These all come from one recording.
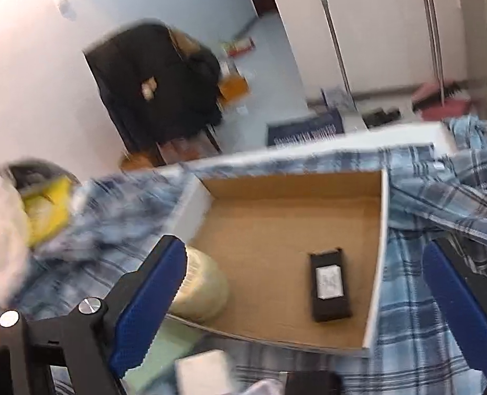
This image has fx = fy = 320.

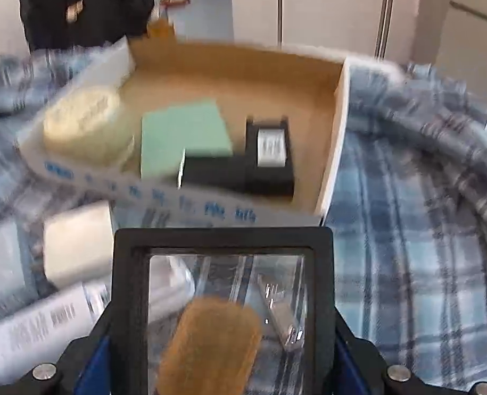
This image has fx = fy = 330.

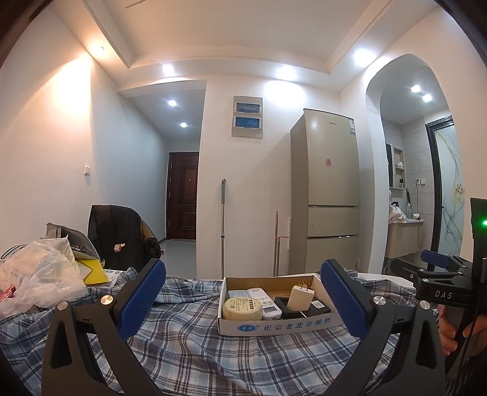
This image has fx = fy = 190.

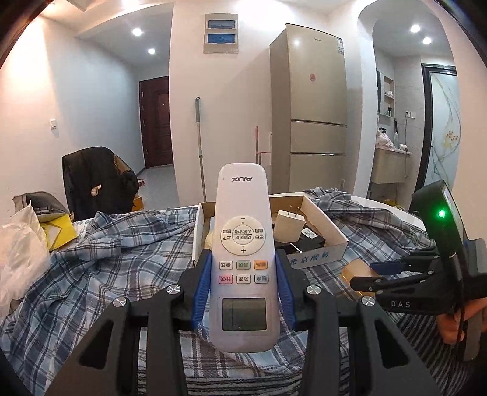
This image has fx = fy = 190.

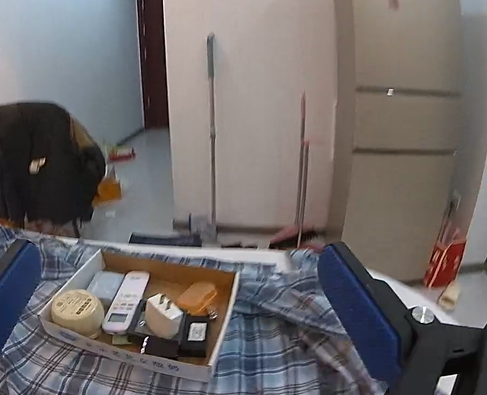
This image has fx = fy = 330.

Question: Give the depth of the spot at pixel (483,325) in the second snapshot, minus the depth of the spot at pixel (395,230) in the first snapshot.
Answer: -0.141 meters

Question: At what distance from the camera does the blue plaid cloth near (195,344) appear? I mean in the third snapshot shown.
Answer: 0.216 meters

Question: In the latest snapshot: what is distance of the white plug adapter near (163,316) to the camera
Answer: 0.385 meters

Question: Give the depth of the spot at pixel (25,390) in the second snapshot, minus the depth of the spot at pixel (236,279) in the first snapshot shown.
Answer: -0.289 meters

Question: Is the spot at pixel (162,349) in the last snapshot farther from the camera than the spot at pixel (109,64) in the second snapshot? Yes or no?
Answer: Yes

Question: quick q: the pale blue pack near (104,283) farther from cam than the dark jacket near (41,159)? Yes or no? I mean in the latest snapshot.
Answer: No

